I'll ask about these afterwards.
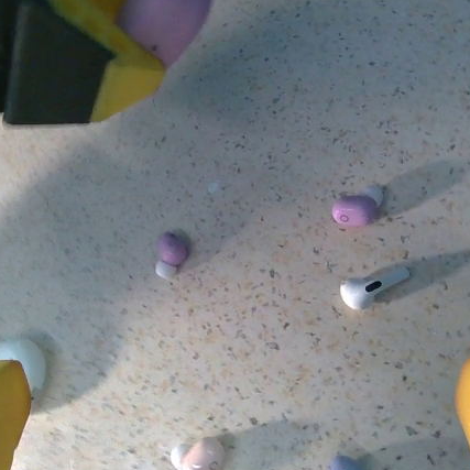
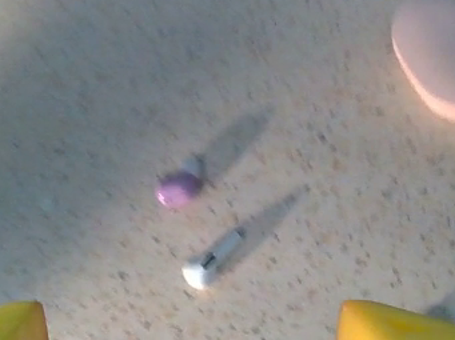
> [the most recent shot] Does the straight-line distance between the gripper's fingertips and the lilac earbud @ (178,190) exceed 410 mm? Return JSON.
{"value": false}
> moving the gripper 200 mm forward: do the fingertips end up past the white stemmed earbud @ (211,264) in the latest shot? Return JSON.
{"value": true}
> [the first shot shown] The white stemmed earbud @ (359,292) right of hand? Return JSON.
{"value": true}
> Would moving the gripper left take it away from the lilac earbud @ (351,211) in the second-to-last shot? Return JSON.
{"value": true}
